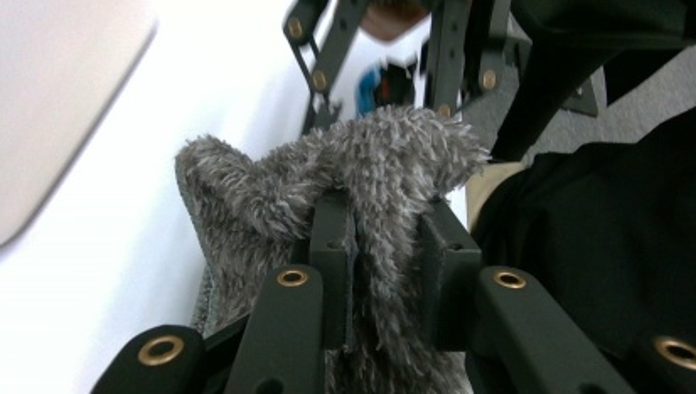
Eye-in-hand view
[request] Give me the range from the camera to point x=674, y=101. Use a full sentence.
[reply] The depth of point x=674, y=101 is 1397 mm.
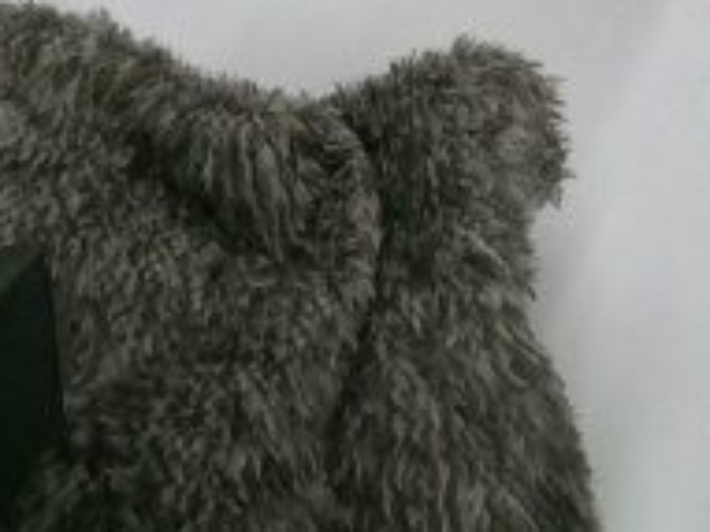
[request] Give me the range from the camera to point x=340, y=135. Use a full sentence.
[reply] The depth of point x=340, y=135 is 137 mm.
